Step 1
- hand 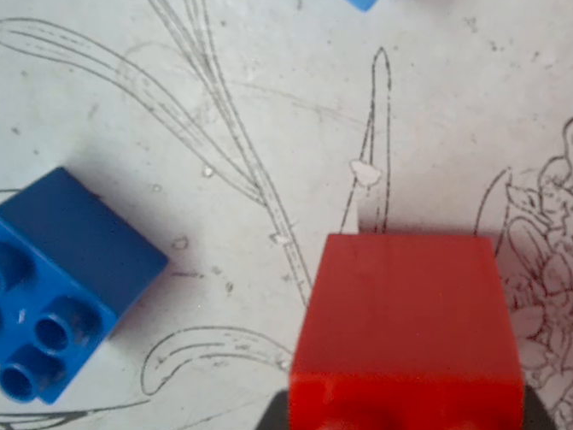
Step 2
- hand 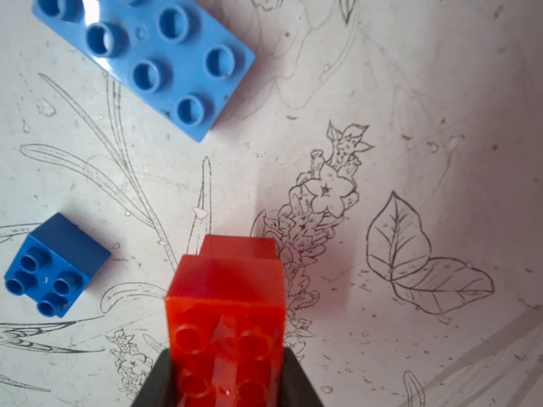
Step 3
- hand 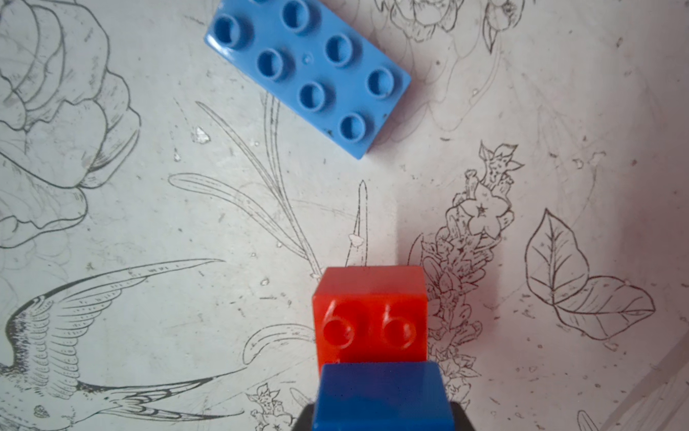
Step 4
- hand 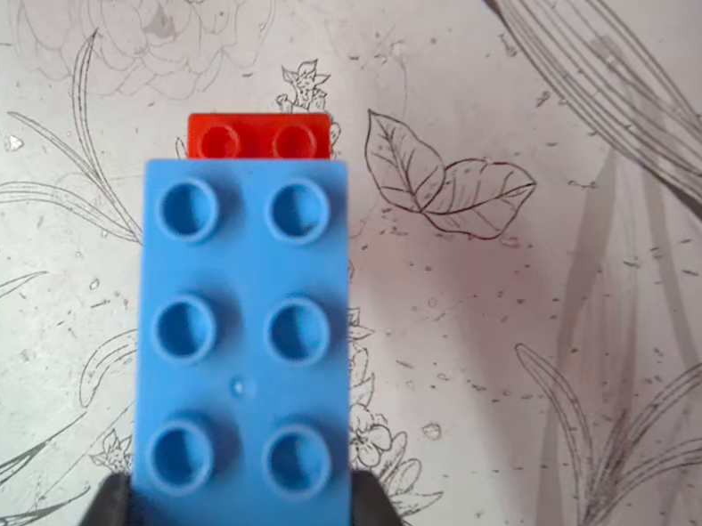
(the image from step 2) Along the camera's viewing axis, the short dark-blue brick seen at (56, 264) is 0.11 metres out.
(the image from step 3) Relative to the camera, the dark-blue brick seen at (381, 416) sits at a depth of 0.08 metres.
